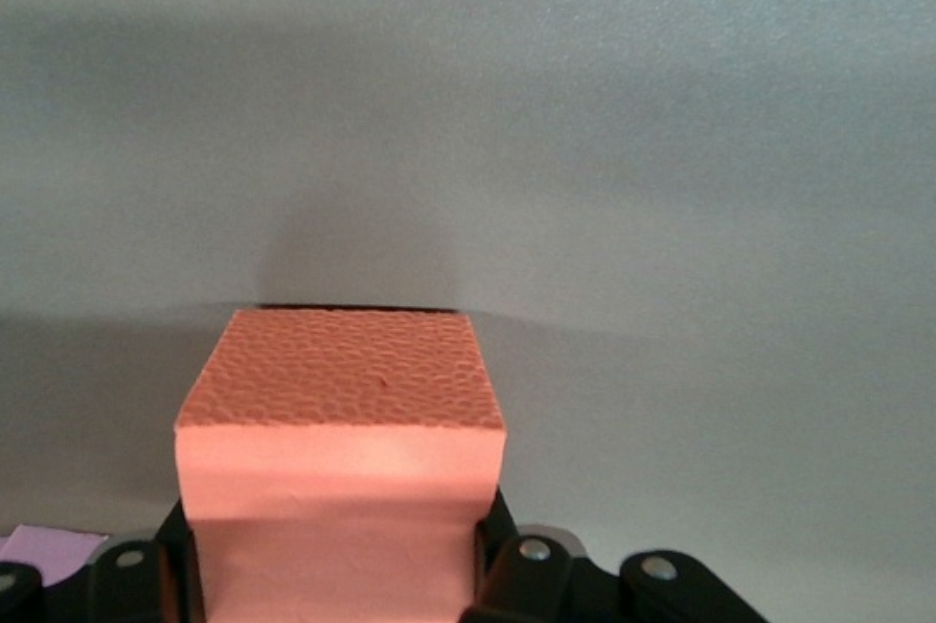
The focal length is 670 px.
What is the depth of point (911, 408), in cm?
18.7
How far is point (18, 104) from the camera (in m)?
0.162
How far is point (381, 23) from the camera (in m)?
0.155
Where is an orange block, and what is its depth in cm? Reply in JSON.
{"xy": [341, 432], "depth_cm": 12.2}
